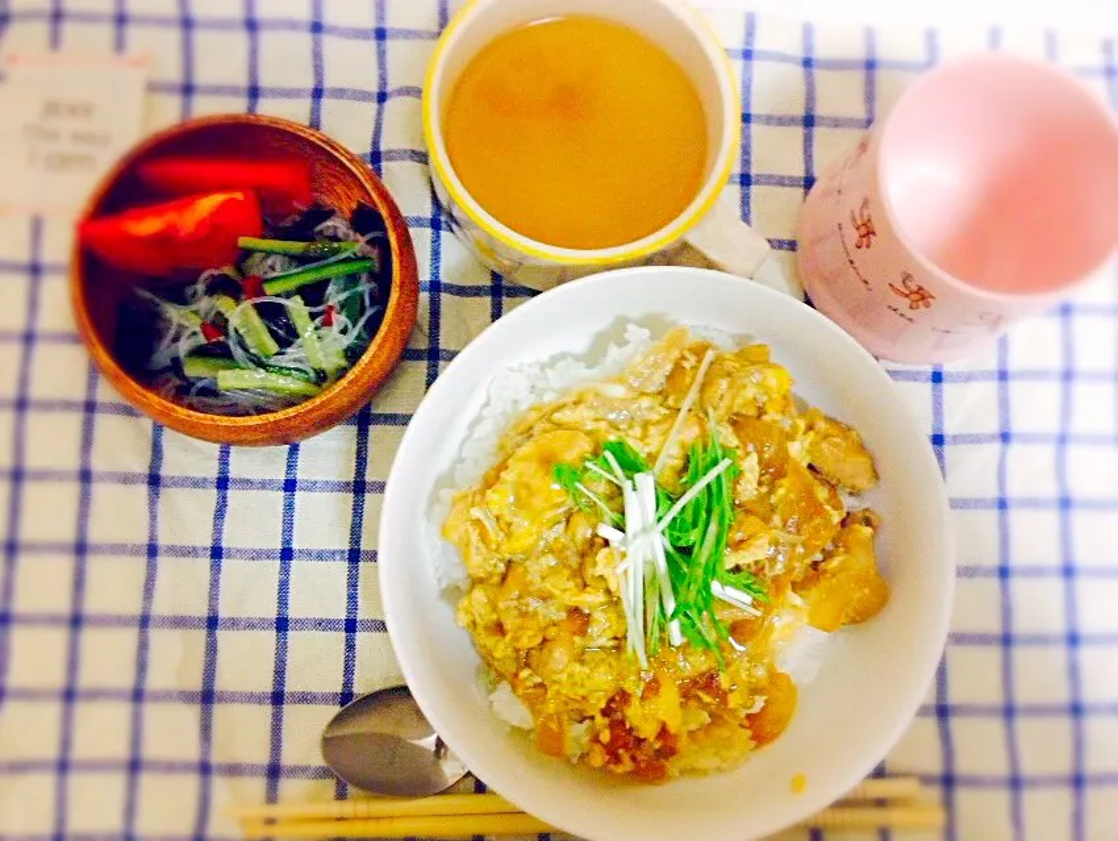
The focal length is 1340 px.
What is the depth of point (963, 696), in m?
0.469
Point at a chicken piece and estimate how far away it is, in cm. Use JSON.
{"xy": [847, 578], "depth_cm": 42.7}
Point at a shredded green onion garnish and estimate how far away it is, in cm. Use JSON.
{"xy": [666, 541], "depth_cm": 41.6}
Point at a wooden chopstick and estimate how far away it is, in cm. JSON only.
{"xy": [496, 803], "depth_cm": 44.1}
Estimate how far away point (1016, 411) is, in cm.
48.1
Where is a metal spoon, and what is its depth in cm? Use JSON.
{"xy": [389, 746], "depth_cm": 44.7}
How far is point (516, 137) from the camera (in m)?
0.435
